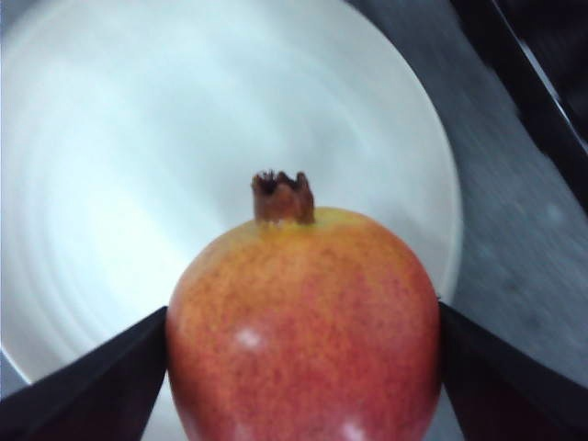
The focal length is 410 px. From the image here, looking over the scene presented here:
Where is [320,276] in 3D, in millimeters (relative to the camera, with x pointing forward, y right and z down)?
(92, 4, 13)

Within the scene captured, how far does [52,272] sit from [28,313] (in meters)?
0.022

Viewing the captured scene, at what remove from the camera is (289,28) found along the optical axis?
18.5 cm

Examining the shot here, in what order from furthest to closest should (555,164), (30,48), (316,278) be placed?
(555,164) > (30,48) > (316,278)

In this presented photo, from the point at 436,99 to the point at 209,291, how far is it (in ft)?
0.498

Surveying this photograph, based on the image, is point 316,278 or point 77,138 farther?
point 77,138

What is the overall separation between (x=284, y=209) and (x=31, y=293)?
14.7cm

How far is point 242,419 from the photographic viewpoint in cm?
8.8

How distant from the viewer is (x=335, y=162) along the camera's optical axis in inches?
7.67

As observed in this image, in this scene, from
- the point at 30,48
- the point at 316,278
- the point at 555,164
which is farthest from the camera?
the point at 555,164

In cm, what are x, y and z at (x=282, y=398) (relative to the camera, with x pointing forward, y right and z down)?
(8.6, -0.4, 3.7)

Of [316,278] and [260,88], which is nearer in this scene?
[316,278]

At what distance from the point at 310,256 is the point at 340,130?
0.367 feet

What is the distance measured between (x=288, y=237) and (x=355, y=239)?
0.016 m

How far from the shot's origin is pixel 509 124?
20.3 centimetres

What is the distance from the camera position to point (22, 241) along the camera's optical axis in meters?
0.183

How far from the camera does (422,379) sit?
0.318 feet

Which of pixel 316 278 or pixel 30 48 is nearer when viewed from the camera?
pixel 316 278

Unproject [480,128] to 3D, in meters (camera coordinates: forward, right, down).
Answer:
(0.201, 0.086, -0.044)

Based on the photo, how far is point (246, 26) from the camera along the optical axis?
0.182 metres

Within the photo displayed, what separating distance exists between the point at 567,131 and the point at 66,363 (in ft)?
0.815

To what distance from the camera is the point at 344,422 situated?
3.42 inches

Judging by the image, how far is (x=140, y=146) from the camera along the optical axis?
0.602ft
